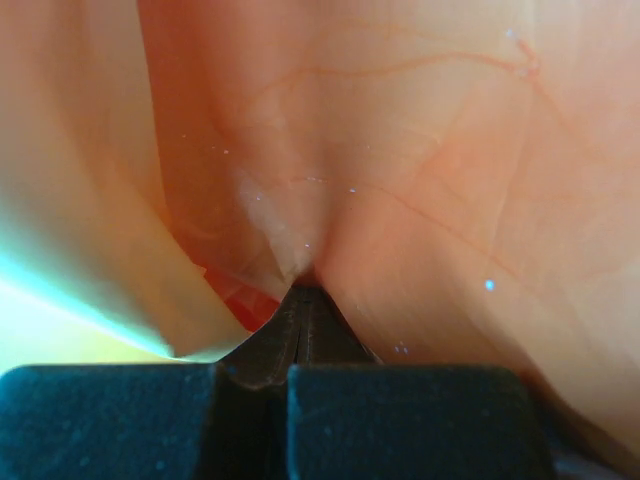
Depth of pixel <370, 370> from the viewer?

3.3cm

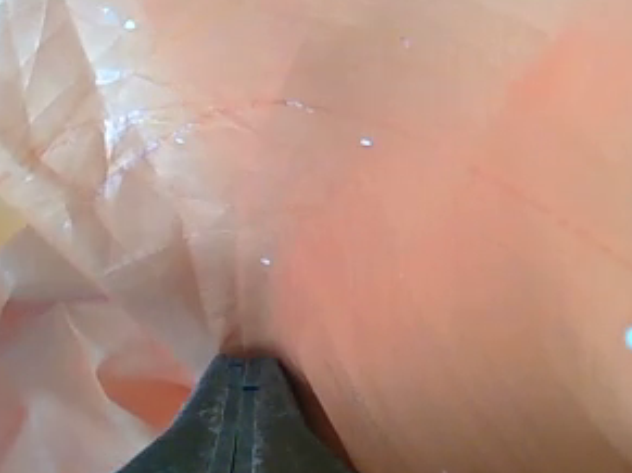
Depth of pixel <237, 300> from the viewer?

13.5cm

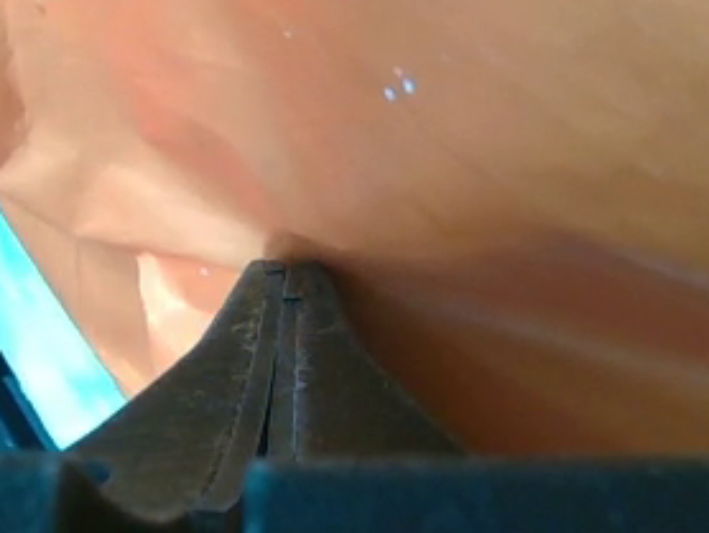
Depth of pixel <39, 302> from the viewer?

24.0cm

